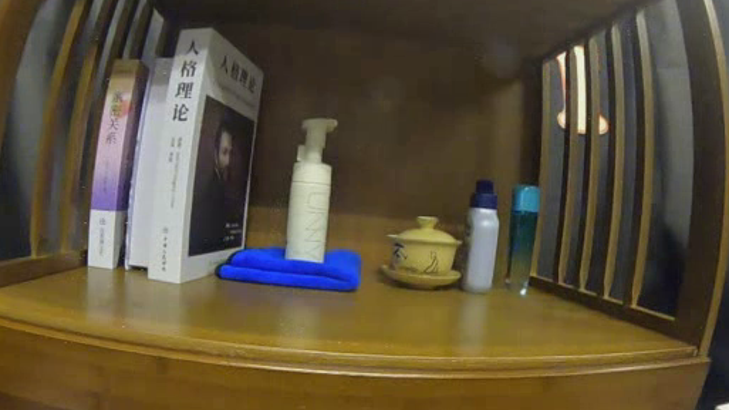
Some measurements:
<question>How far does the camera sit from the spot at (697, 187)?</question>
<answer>That's 298 mm.</answer>
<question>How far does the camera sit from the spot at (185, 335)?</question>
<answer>That's 232 mm.</answer>
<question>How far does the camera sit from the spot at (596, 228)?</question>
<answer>That's 460 mm.</answer>
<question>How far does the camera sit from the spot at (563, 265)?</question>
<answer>That's 512 mm.</answer>
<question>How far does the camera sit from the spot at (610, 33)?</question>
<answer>That's 445 mm.</answer>
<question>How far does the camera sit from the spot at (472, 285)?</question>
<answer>That's 478 mm.</answer>
